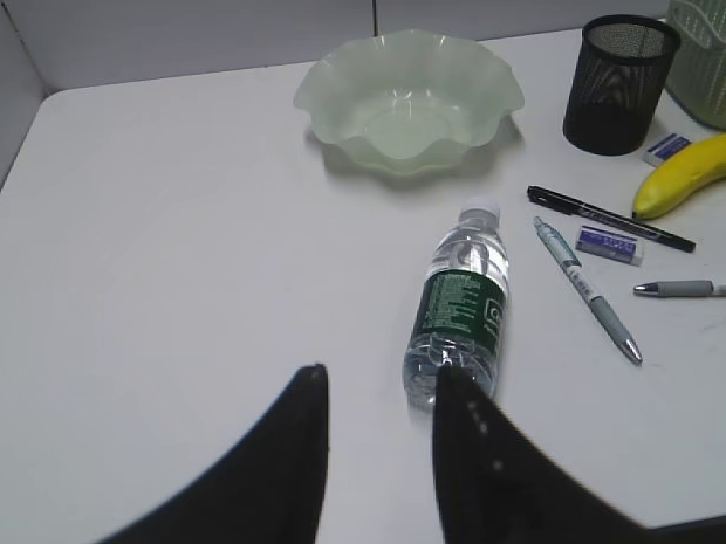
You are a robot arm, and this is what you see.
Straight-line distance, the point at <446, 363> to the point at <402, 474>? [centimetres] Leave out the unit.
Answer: 7.5
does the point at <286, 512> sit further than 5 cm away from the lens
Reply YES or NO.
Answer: YES.
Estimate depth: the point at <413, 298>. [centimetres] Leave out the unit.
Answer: 44.7
